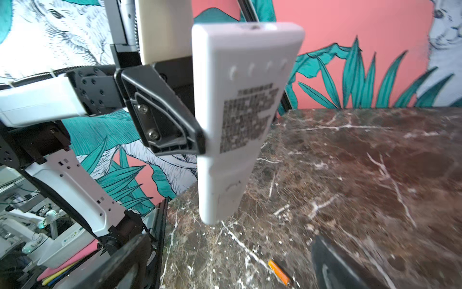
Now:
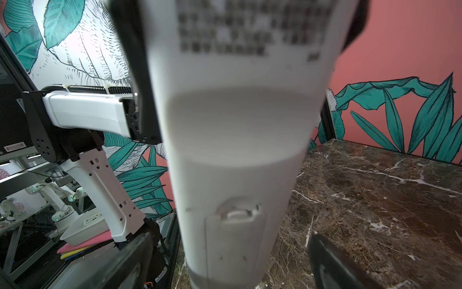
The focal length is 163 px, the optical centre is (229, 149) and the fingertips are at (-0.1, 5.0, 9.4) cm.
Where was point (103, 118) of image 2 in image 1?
[54, 103]
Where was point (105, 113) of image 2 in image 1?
[54, 96]
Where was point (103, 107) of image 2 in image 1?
[51, 90]
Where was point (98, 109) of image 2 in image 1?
[47, 95]
